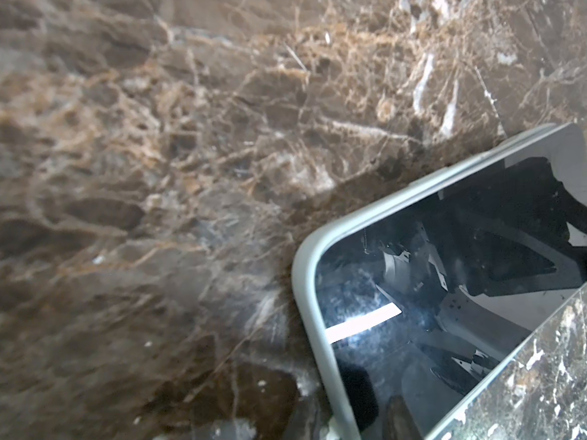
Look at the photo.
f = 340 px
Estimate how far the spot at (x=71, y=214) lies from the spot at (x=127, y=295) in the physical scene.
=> 0.019 m
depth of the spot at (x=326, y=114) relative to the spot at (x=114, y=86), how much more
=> 0.021 m
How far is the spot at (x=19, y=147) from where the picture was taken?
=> 0.076 m
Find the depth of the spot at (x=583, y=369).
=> 0.167 m
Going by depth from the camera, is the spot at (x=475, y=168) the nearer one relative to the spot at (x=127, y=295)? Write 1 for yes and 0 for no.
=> 0
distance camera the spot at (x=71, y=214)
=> 0.079 m
